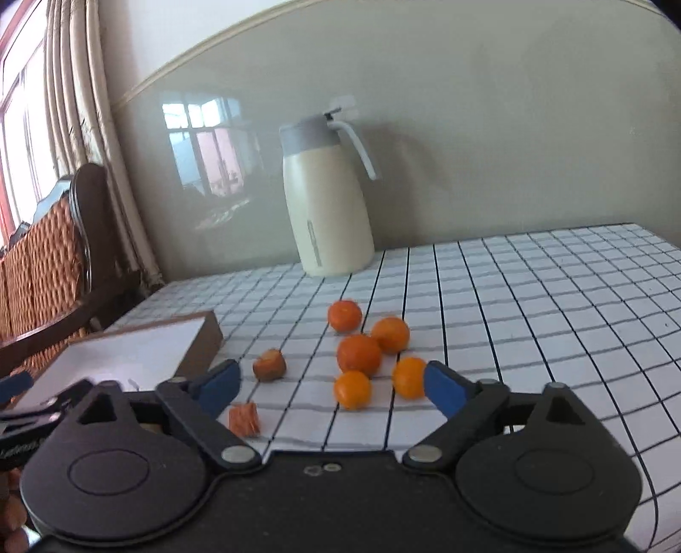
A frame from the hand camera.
Not the length, the width: how wide is the brown fruit at pixel column 270, row 365? I need it in metres. roughly 0.035 m
what is distance of the brown fruit at pixel column 270, row 365 to the camera
I need it in metres. roughly 0.310 m
Of the cream thermos jug and the white grid-pattern cloth, which has the smaller depth? the white grid-pattern cloth
